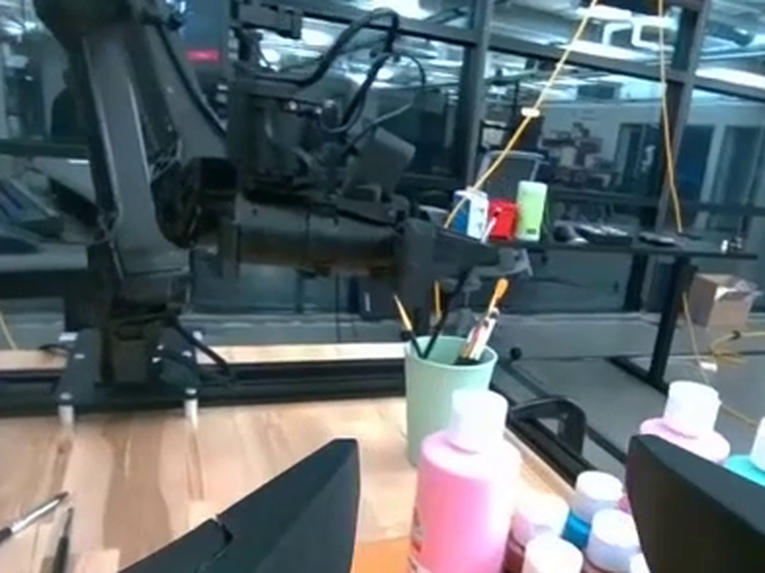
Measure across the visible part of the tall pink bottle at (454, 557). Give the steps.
Real size ≈ 4.5 cm
Edges: (412, 552), (501, 564)
Size in the image = √((501 − 412)² + (564 − 552)²) = 90 px
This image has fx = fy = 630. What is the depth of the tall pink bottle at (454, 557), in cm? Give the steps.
Depth = focal length × real size ÷ size in the image = 630 × 4.5 ÷ 90 = 31.5 cm
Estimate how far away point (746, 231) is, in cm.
495.8
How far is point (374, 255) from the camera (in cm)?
47.7
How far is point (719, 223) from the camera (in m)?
4.84
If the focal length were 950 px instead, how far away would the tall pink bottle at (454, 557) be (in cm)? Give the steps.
Depth = focal length × real size ÷ size in the image = 950 × 4.5 ÷ 90 = 47.5 cm
